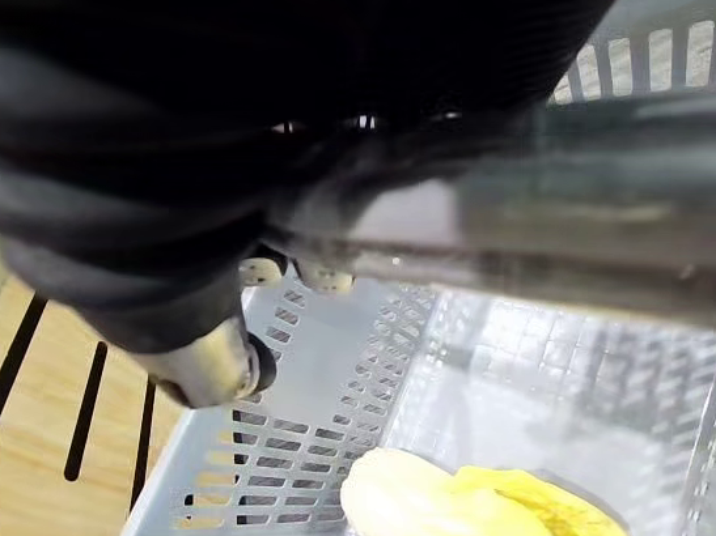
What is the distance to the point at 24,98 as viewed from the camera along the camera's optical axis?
4.1cm

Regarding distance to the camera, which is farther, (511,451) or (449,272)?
(511,451)

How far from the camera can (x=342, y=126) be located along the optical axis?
74 mm

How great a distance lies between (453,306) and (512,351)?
0.059 meters

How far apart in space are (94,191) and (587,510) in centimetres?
30.9

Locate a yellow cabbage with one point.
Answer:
(467, 527)

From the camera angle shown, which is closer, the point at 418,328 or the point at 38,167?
the point at 38,167

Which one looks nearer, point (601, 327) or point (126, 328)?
point (126, 328)

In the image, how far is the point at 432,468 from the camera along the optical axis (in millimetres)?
281

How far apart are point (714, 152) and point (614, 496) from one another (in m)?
0.302

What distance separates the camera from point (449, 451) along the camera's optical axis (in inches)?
12.64

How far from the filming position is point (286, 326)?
0.250 m

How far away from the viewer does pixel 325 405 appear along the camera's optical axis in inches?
11.08

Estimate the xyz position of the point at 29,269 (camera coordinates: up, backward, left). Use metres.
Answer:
(0.000, -0.057, 0.051)

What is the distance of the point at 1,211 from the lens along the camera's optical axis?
0.162 feet

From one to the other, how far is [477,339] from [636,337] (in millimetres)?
109

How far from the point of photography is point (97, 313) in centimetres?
6.4

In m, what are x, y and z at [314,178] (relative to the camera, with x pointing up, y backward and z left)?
(0.016, -0.070, 0.008)
